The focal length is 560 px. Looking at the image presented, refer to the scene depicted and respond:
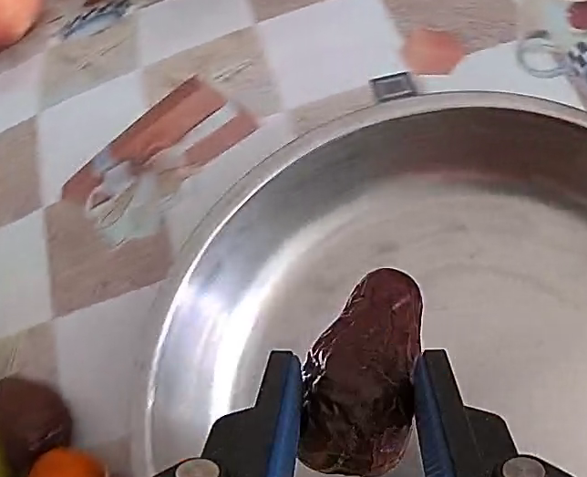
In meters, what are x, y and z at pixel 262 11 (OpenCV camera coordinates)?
(-0.018, -0.120, 0.280)

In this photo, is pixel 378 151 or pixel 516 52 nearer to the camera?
pixel 378 151

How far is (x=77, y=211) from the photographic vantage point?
25.5cm

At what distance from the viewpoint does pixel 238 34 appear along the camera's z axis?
27.6cm

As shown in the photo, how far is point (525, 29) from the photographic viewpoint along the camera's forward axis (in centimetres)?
24.4

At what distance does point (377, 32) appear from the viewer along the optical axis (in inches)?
10.21

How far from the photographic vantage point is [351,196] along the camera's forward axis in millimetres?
218

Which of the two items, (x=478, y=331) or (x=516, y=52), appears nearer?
(x=478, y=331)

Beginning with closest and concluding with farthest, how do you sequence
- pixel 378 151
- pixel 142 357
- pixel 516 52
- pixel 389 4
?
pixel 142 357 → pixel 378 151 → pixel 516 52 → pixel 389 4

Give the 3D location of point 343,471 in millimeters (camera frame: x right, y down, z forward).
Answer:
(11, 54, 122)

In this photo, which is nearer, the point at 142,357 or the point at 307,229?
the point at 142,357

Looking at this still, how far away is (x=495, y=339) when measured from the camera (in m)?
0.19

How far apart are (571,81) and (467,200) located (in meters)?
0.08

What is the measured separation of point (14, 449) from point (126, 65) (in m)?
0.20

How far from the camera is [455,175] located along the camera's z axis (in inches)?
8.49

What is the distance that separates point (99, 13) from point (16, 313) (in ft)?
0.64

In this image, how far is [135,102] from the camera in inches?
10.71

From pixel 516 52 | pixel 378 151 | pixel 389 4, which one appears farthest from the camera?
pixel 389 4

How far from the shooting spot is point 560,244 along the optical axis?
0.20 metres

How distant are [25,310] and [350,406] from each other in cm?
18.4

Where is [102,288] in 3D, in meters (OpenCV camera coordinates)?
(-0.084, 0.022, 0.236)

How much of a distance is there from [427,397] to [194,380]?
10.8cm

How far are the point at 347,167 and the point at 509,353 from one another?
0.305 feet
